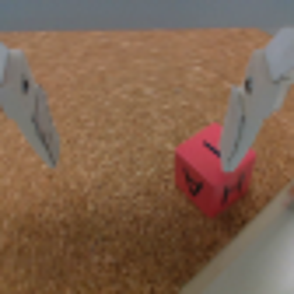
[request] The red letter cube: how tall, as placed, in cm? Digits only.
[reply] 3.6
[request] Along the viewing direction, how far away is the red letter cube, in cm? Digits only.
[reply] 20.5
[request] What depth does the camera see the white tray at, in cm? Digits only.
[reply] 27.3
